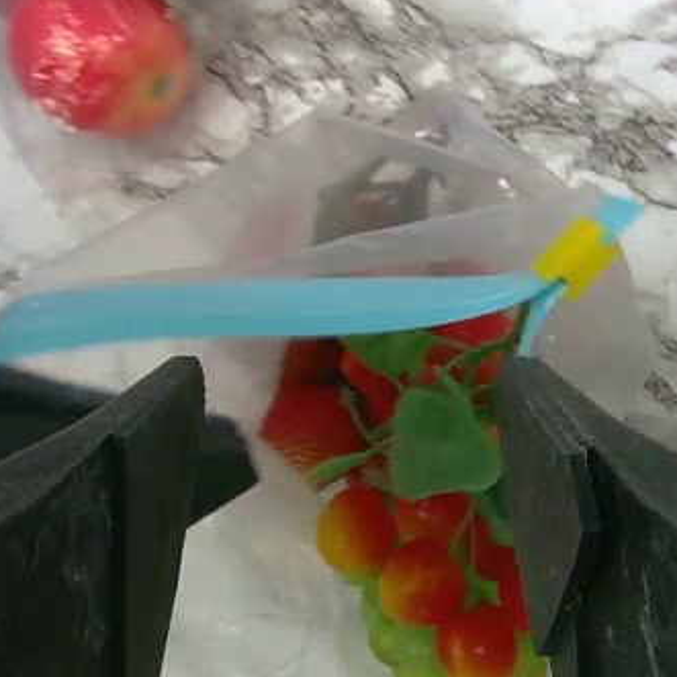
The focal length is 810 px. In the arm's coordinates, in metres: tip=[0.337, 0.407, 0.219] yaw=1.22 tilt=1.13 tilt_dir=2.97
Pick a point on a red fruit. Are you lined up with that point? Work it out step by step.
Red fruit: pixel (420, 585)
Going straight down, the gripper lands at: (537, 412)
Offset right in the picture ≈ -0.015 m
Offset up in the picture ≈ -0.051 m
Picture right, in the arm's axes = (cos(yaw), sin(yaw)) = (cos(1.22), sin(1.22)) = (0.344, 0.939)
Picture up, in the arm's axes = (-sin(yaw), cos(yaw)) = (-0.939, 0.344)
Move = offset right * picture right + offset up * picture up = -0.015 * (0.344, 0.939) + (-0.051) * (-0.939, 0.344) = (0.043, -0.032) m
Target = tip + move = (0.337, 0.407) + (0.043, -0.032) = (0.380, 0.375) m
Length of the move = sqrt(0.043^2 + (-0.032)^2) = 0.054 m
Lined up (within 0.02 m)? 0.054 >= 0.02, so no
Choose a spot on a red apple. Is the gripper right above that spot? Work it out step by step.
Red apple: pixel (99, 43)
Going straight down, the gripper lands at: (537, 412)
Offset right in the picture ≈ -0.167 m
Offset up in the picture ≈ 0.158 m
Picture right, in the arm's axes = (cos(yaw), sin(yaw)) = (cos(1.22), sin(1.22)) = (0.344, 0.939)
Picture up, in the arm's axes = (-sin(yaw), cos(yaw)) = (-0.939, 0.344)
Move = offset right * picture right + offset up * picture up = -0.167 * (0.344, 0.939) + 0.158 * (-0.939, 0.344) = (-0.206, -0.102) m
Target = tip + move = (0.337, 0.407) + (-0.206, -0.102) = (0.131, 0.305) m
Length of the move = sqrt((-0.206)^2 + (-0.102)^2) = 0.230 m
Lined up (within 0.02 m)? 0.230 >= 0.02, so no
